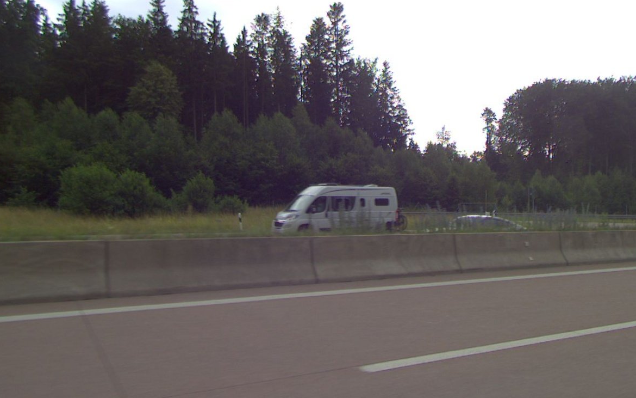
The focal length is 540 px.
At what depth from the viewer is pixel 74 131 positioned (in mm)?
59416

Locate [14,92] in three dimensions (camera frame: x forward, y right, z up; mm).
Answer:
(69601, -38375, 12934)

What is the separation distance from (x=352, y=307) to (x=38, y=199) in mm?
50428

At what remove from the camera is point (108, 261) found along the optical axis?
8259 mm

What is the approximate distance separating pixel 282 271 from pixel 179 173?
47.3 meters

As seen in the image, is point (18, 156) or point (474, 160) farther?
point (474, 160)

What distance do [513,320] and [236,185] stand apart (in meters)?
52.1

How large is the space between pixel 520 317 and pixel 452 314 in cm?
85

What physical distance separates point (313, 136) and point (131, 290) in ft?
211

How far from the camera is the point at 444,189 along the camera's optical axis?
70514 mm

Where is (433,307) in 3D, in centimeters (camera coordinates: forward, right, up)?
(720, 157, -142)

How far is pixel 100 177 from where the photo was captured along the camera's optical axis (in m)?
41.4

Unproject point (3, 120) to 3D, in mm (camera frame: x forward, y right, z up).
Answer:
(68419, -39039, 9451)

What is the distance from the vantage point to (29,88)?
70.7 meters

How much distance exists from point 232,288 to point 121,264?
172cm

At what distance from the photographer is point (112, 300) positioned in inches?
299

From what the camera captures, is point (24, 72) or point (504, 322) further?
point (24, 72)

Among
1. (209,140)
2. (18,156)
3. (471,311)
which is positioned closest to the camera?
(471,311)

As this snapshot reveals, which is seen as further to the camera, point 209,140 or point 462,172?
point 462,172

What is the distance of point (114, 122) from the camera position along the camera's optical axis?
59.6 metres

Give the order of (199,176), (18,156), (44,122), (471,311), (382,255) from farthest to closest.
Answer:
(44,122)
(18,156)
(199,176)
(382,255)
(471,311)

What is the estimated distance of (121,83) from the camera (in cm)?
7937

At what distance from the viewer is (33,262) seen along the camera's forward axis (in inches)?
305
